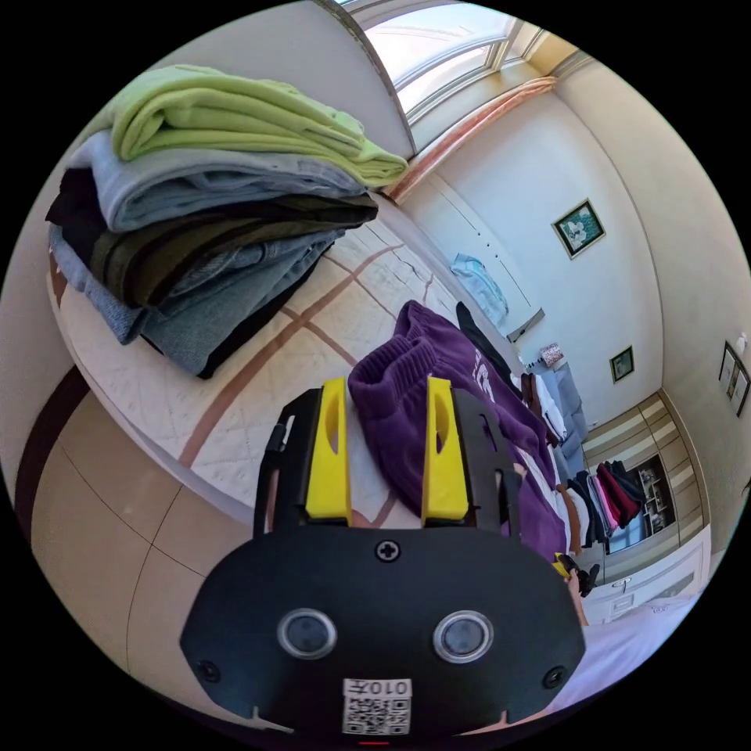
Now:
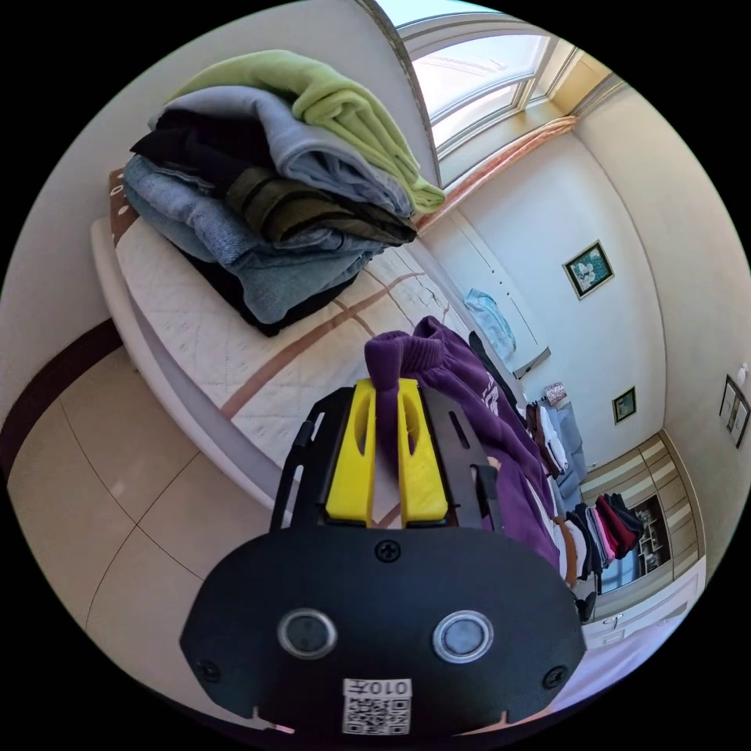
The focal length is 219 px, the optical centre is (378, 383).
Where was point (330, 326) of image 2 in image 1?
[275, 346]
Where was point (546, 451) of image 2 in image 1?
[544, 422]
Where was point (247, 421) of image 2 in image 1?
[204, 468]
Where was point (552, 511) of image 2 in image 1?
[554, 480]
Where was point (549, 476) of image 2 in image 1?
[549, 445]
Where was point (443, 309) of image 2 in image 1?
[425, 282]
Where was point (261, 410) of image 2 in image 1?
[213, 457]
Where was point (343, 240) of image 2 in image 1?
[263, 249]
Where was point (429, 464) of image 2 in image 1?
moved
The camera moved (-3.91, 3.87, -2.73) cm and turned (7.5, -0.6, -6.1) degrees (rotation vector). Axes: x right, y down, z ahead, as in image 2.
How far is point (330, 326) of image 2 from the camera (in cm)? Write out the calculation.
Match in image 1: (275, 346)
Lens distortion: too large to triangulate
Estimated depth: about 21.7 cm
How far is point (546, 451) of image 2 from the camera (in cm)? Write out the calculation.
Match in image 1: (544, 422)
Lens distortion: too large to triangulate
Estimated depth: about 65.1 cm
